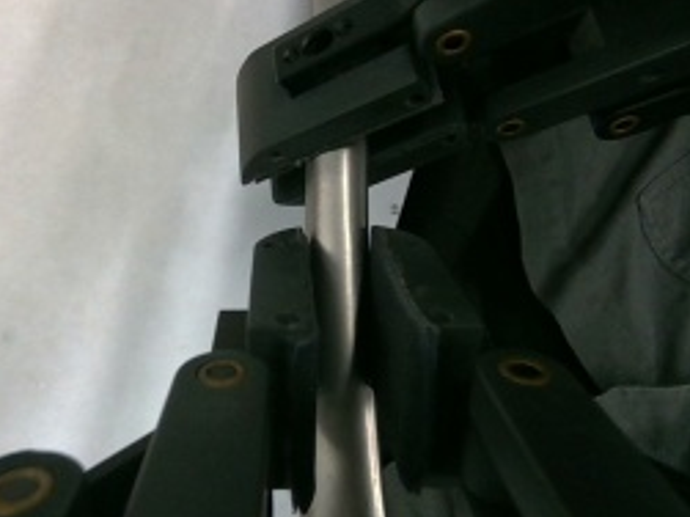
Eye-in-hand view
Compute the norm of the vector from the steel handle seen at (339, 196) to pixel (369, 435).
About 3.7cm apart.
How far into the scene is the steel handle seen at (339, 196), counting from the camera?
Roughly 9.3cm from the viewpoint.
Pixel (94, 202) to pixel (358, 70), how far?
Just about 8.3cm.
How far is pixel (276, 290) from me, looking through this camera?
Depth: 7.7cm.
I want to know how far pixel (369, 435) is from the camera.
9.1cm.
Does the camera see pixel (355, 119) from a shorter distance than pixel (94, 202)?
Yes.
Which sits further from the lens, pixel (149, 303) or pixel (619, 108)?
Pixel (149, 303), it's more distant.
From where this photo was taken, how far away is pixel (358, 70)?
I'd say 9.1cm.
